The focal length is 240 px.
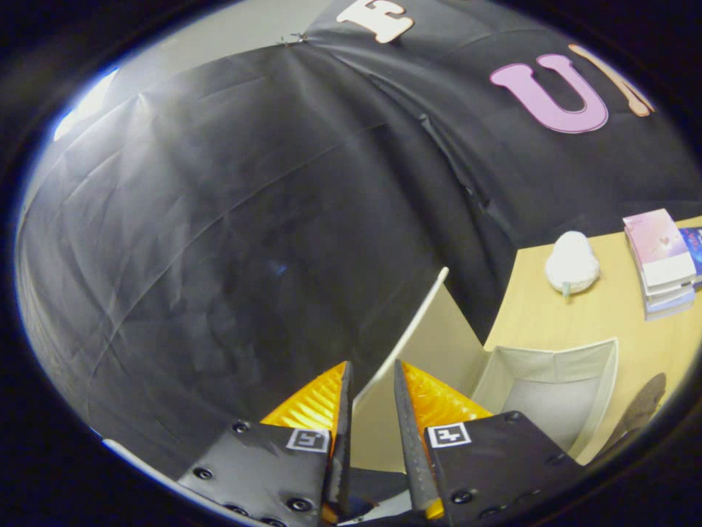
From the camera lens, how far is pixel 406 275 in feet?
1.820

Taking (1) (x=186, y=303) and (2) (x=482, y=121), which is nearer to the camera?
(1) (x=186, y=303)

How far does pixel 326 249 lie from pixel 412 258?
0.221 m

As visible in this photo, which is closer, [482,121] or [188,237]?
[188,237]

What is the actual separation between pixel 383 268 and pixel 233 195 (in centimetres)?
36.0

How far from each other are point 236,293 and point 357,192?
349 mm

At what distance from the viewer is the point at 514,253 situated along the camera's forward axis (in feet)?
2.595

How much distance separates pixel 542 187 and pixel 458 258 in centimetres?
43.1

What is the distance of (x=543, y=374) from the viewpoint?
0.271 m

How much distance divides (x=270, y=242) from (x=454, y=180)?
0.632 m

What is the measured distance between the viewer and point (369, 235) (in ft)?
1.718

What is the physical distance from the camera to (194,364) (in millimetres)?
329

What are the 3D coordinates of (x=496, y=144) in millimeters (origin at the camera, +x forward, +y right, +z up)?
(586, 462, 458)

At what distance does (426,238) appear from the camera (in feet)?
1.977

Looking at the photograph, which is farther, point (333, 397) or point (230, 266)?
point (230, 266)

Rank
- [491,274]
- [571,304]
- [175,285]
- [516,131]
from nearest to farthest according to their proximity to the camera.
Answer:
[175,285], [571,304], [516,131], [491,274]

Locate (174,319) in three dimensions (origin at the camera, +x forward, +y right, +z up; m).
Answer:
(0.325, -0.312, -0.105)

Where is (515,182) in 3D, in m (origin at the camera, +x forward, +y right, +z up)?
(0.635, 0.552, 0.328)

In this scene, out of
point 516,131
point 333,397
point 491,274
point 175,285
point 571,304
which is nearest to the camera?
point 333,397

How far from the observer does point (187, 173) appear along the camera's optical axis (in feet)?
1.137

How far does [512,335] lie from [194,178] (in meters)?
0.802

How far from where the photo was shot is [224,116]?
38.0cm

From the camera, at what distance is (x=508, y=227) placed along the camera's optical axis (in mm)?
761
